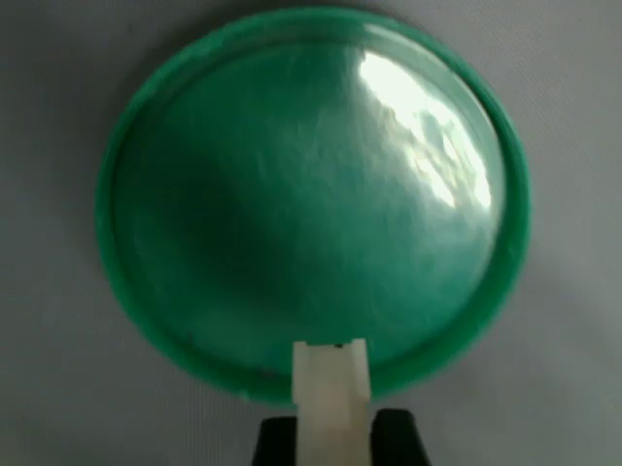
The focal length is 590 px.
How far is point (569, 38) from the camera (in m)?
0.12
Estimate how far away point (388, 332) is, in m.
0.14
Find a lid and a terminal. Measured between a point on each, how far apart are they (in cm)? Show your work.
Lid: at (311, 194), depth ≈ 12.3 cm
Terminal: at (331, 398), depth ≈ 10.4 cm
Gap across the image ≈ 3.7 cm
Depth gap = 12.3 − 10.4 = 1.9 cm
Straight-line distance = √(gap across the image² + depth gap²) = √(3.7² + 1.9²) = 4.2 cm
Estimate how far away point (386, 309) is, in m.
0.14
